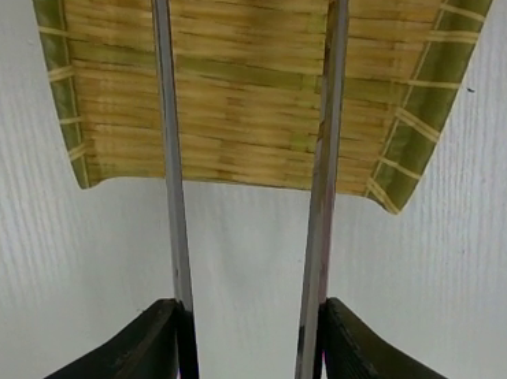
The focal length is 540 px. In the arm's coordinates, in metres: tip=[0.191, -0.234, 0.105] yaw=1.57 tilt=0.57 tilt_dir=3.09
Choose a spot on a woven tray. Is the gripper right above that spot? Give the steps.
Woven tray: at (251, 80)
Where the gripper would land: (243, 224)
Error right in the image ≈ 0.004 m
Error up in the image ≈ 0.062 m
Image right, in the arm's axes = (cos(yaw), sin(yaw)) = (cos(1.57), sin(1.57)) = (0.001, 1.000)
Image up, in the arm's axes = (-sin(yaw), cos(yaw)) = (-1.000, 0.001)
Move = error right · image right + error up · image up = 0.004 · (0.001, 1.000) + 0.062 · (-1.000, 0.001) = (-0.062, 0.004) m
New position = tip + move = (0.191, -0.234) + (-0.062, 0.004) = (0.129, -0.230) m
Distance to move = √((-0.062)² + 0.004²) = 0.062 m
Lined up (within 0.02 m)? 0.062 ≥ 0.02, so no
